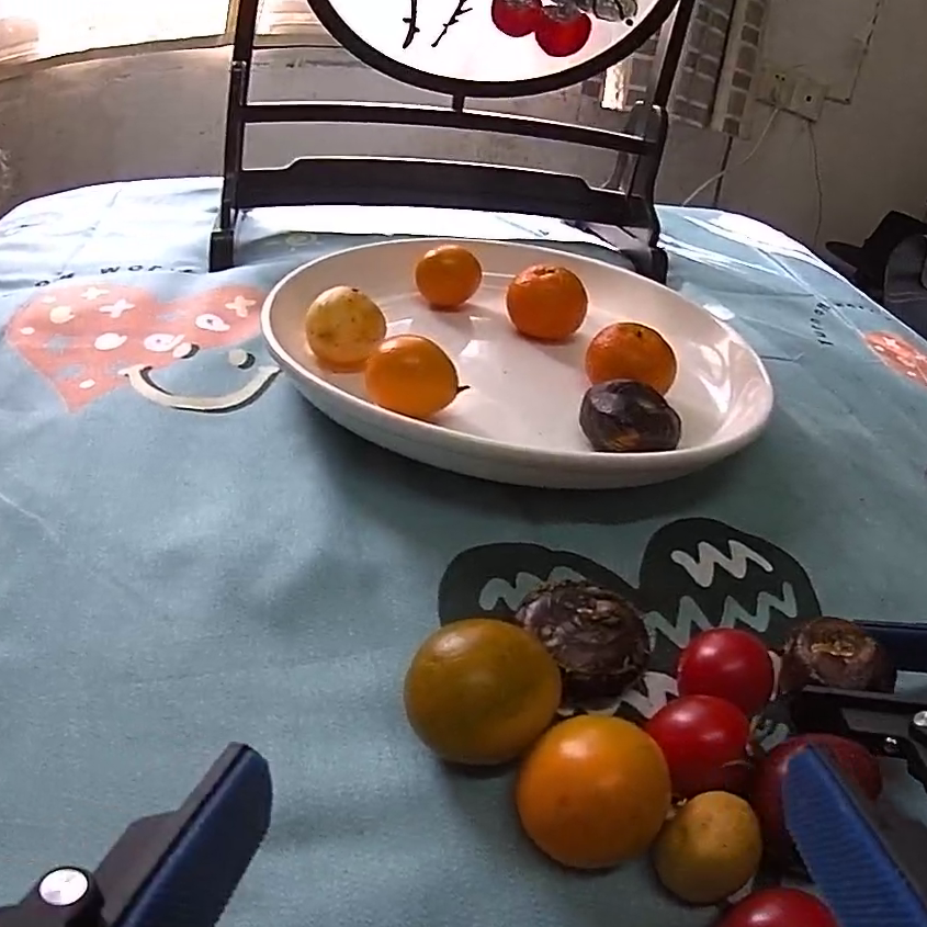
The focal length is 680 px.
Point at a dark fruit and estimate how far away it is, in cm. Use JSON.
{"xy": [583, 623], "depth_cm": 19.8}
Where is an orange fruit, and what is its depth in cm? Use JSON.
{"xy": [595, 782], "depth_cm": 14.5}
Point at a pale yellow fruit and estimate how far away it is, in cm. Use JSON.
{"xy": [711, 847], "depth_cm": 14.8}
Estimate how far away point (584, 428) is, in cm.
28.4
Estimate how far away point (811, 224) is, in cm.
124.4
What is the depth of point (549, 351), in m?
0.36
